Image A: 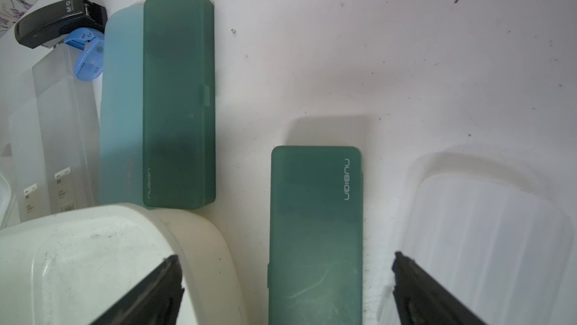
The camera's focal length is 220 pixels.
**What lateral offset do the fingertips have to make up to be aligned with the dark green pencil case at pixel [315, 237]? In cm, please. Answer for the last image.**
2.4 to the right

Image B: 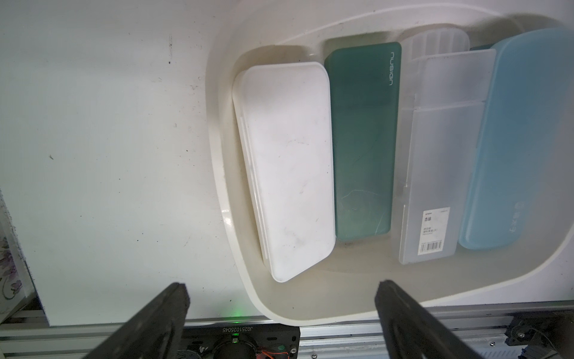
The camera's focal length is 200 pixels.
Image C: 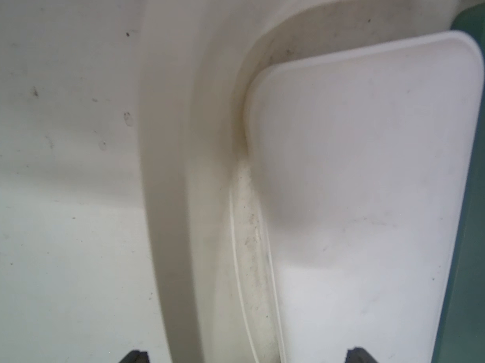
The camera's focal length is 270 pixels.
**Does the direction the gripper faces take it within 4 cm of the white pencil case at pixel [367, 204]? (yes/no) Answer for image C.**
No.

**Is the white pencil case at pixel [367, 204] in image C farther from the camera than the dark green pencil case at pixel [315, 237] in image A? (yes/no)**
No.

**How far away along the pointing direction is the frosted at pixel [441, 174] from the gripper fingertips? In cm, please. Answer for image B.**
13.1

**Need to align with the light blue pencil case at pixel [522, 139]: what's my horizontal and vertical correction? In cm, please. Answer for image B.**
24.8 to the right and 2.6 up

